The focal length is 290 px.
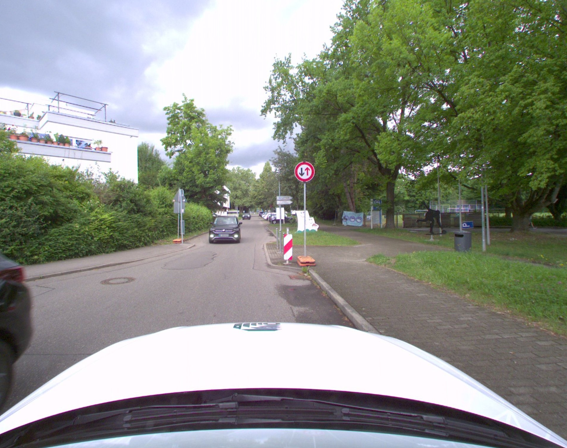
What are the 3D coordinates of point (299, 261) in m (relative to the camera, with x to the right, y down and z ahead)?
(0.41, 1.06, 8.38)

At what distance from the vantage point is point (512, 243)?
16197mm

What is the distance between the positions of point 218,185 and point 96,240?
24.1 meters

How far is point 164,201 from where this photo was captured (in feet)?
54.1

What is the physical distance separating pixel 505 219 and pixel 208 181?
102ft

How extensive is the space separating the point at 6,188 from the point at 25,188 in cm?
44

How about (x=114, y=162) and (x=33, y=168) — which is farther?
(x=114, y=162)

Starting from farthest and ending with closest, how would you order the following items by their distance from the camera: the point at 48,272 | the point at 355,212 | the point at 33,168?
the point at 355,212, the point at 33,168, the point at 48,272

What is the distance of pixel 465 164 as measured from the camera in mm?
14246

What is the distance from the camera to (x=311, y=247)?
13.6 meters

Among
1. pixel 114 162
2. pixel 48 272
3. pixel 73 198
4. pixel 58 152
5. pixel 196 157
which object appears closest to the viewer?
pixel 48 272

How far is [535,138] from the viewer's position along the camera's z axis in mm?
9479

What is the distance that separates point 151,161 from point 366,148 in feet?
87.6

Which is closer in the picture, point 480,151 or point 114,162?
point 480,151

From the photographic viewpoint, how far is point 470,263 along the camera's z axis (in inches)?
254

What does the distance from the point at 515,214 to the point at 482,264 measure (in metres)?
18.2

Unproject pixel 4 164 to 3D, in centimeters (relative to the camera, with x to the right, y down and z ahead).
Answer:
(-813, -170, 744)

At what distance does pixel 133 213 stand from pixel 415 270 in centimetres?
1166

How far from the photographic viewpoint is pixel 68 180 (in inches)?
403

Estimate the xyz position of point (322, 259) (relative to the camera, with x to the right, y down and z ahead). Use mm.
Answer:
(1202, 1112, 9525)

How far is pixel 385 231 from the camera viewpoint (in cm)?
2537

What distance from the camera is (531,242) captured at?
1658 cm

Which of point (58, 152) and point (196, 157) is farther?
point (196, 157)
